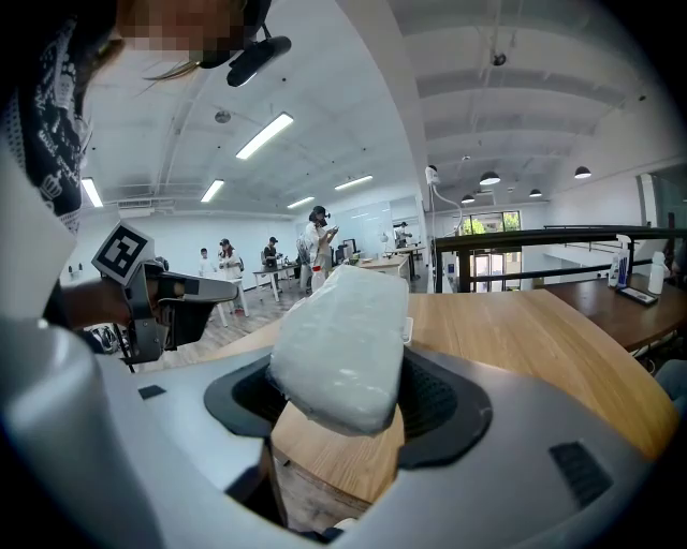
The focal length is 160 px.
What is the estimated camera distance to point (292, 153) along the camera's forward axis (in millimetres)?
3613

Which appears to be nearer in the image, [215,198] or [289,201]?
[215,198]

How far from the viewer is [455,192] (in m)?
4.928

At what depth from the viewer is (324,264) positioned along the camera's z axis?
225.9 centimetres

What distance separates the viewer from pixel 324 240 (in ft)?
7.384

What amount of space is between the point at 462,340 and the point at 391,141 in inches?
191.07

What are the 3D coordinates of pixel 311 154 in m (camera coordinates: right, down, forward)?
(-0.874, -3.145, 3.840)

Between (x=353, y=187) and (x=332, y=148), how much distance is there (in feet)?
5.856

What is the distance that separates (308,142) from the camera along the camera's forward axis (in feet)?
10.786

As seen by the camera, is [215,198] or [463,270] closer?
[463,270]

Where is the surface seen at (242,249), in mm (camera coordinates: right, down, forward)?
(-3419, -714, 4927)

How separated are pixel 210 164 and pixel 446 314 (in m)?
5.151

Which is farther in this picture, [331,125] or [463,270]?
[331,125]

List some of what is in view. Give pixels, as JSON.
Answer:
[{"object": "pack", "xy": [345, 339]}]

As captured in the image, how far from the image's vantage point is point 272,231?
18.744ft

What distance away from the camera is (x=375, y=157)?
14.047ft

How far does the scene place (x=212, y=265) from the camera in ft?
12.624

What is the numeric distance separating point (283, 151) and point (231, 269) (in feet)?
10.269
